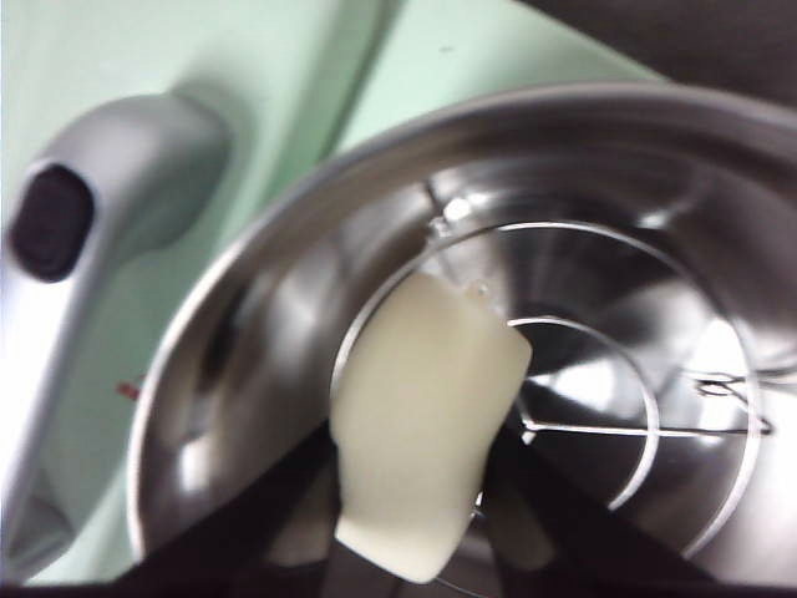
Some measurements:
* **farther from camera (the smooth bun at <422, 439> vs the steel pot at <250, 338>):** The steel pot.
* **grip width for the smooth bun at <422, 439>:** 3.0 centimeters.
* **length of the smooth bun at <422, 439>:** 5.3 centimeters.
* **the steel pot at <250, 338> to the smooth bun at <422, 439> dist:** 4.8 centimeters.
